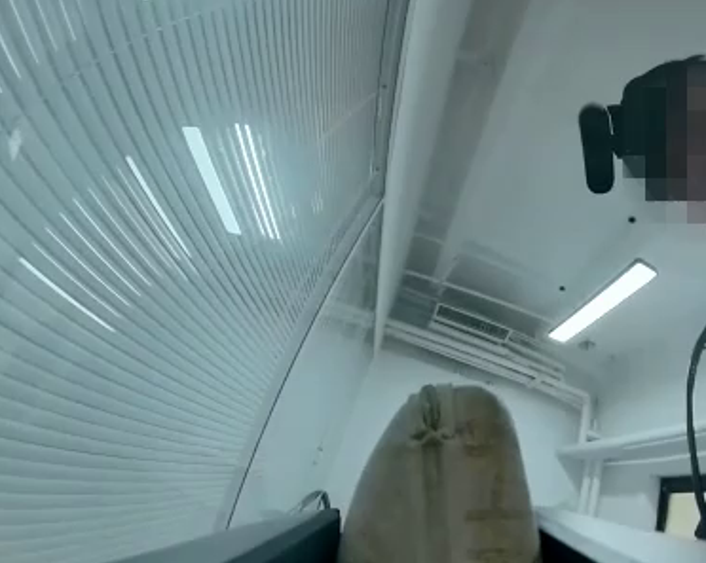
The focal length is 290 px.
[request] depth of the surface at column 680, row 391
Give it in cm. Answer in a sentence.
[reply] From the lens, the surface at column 680, row 391 is about 162.8 cm away.
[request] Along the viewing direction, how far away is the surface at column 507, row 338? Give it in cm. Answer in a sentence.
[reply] The camera is separated from the surface at column 507, row 338 by 293.9 cm.
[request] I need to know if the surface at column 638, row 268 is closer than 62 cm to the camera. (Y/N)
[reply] N
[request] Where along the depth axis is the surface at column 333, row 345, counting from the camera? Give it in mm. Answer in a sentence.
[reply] The depth of the surface at column 333, row 345 is 1573 mm.
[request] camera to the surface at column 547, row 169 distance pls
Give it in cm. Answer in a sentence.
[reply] In this image, the depth of the surface at column 547, row 169 is roughly 197.9 cm.
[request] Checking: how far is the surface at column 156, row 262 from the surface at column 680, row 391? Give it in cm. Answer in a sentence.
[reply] The actual distance between the surface at column 156, row 262 and the surface at column 680, row 391 is close to 395.8 cm.
